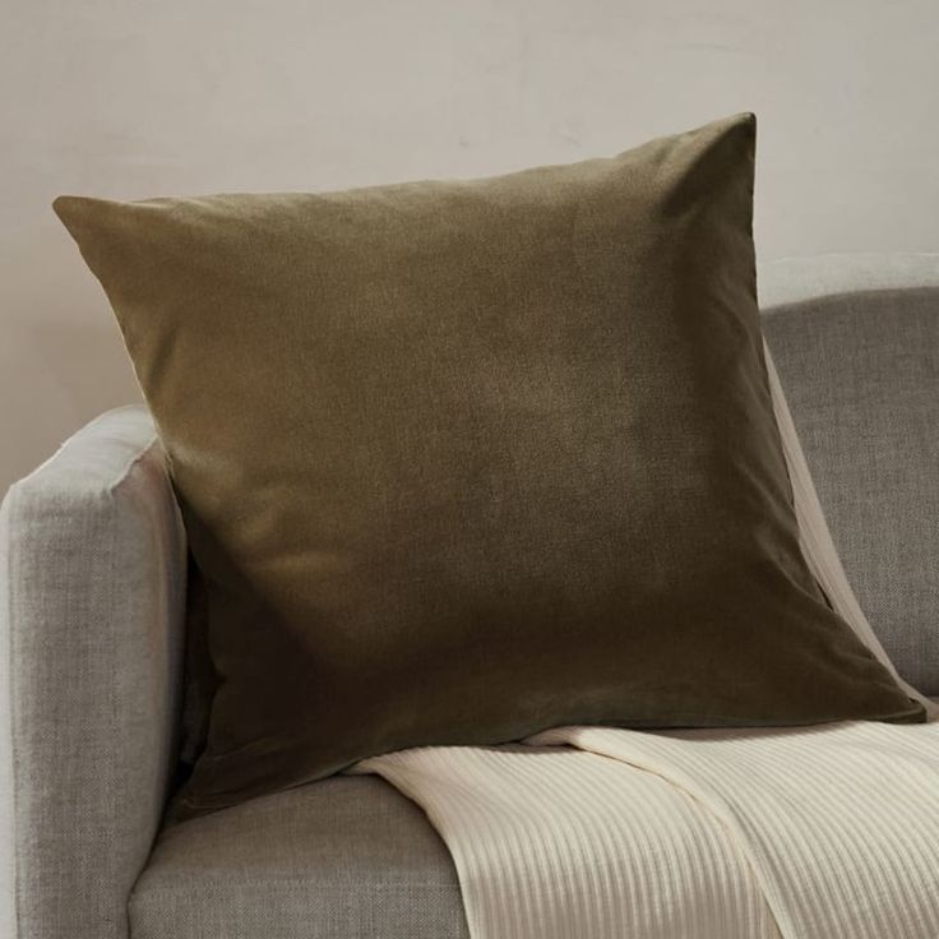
Q: For the log: distance between the point at column 906, row 243 and the point at column 886, row 451? Use m. Reply in plain English.
A: The straight-line distance between the point at column 906, row 243 and the point at column 886, row 451 is 0.35m.
Q: Depth to the square throw pillow located at column 476, row 459, please. Use m. Reply in plain English.
A: The depth of the square throw pillow located at column 476, row 459 is 1.55m.
Q: What distance separates the square throw pillow located at column 476, row 459 from the point at column 735, row 573? Use m. Reply in plain English.
A: Between the square throw pillow located at column 476, row 459 and the point at column 735, row 573, the distance is 0.19m.
Q: distance camera the point at column 886, row 451
Use m. Reply in plain English.
A: The point at column 886, row 451 has a depth from the camera of 1.83m.
